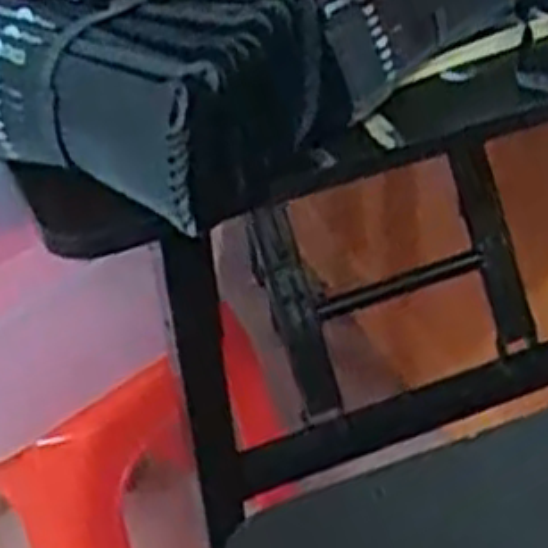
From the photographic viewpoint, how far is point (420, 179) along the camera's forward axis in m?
1.547

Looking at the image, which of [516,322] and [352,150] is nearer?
[352,150]

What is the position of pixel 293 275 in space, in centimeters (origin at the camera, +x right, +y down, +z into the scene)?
(1.4, 0.1, 78.7)

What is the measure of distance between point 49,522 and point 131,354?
6.09 inches

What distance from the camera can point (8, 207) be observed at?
103.1 cm

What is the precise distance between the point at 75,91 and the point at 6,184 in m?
0.407

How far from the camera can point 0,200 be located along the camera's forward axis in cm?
102.5

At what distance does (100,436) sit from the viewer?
90.8cm

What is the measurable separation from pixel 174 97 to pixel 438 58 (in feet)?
0.730

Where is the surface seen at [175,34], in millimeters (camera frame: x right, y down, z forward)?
(-54, -131, 626)

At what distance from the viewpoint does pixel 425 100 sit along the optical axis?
731 mm

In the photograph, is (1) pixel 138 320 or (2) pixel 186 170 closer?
(2) pixel 186 170

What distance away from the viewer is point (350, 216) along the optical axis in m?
1.588

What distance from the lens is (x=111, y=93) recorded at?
615 mm

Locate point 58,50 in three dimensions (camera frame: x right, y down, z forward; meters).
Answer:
(-0.120, -0.124, 0.637)

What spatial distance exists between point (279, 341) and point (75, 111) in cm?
27.7

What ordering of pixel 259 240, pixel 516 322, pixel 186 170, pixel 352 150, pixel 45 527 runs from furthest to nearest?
pixel 45 527 > pixel 516 322 > pixel 259 240 > pixel 352 150 > pixel 186 170

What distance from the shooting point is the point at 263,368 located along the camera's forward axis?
85.2 centimetres

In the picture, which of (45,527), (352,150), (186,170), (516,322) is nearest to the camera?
(186,170)

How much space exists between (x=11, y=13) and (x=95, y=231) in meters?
0.133

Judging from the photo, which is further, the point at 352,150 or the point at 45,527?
the point at 45,527

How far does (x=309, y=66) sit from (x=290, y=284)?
19.1 cm

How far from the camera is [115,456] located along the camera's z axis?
3.026 feet
